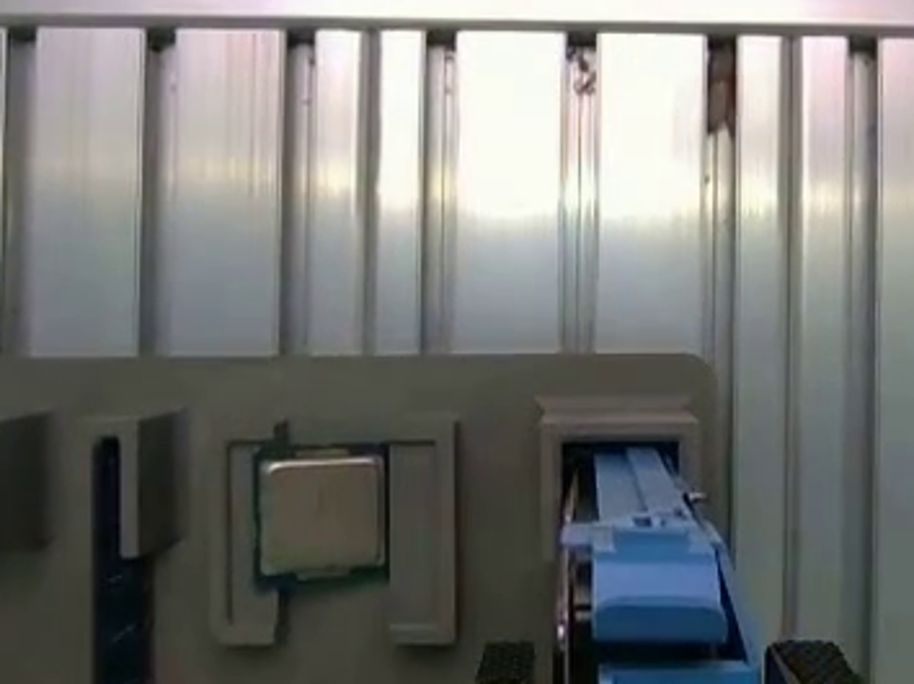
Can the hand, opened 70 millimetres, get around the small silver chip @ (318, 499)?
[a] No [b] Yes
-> b
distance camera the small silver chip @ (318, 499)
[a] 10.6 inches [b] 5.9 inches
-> a
